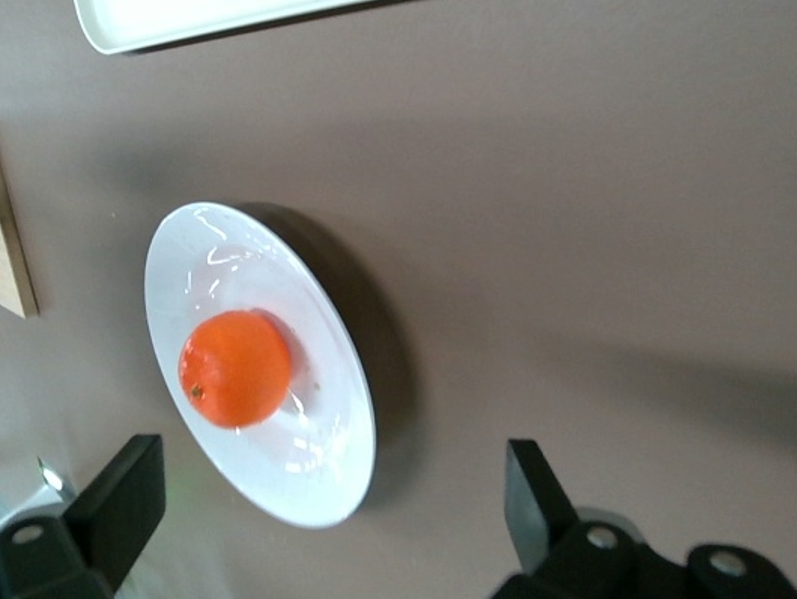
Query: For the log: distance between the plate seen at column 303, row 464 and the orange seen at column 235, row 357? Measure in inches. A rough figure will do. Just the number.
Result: 4
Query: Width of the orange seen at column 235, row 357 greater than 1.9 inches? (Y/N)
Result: Y
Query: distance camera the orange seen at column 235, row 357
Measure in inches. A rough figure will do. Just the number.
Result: 14
